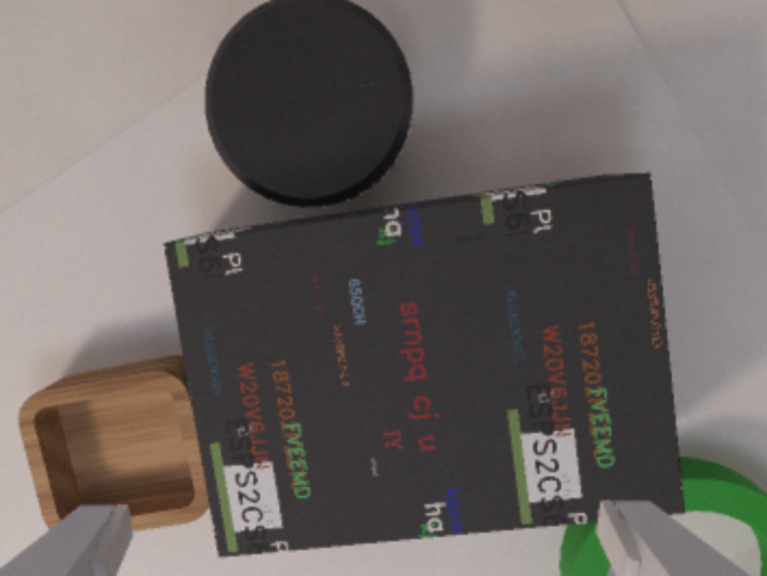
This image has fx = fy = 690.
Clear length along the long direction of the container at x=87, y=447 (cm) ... 7
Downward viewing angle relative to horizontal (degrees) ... 81
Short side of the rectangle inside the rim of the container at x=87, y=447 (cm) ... 6
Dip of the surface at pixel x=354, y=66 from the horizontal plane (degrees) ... 0
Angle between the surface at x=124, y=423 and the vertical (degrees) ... 90
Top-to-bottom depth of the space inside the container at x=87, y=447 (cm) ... 2
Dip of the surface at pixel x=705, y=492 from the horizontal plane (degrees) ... 1
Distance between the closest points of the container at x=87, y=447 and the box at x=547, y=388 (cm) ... 1
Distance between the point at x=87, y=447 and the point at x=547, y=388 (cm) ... 22
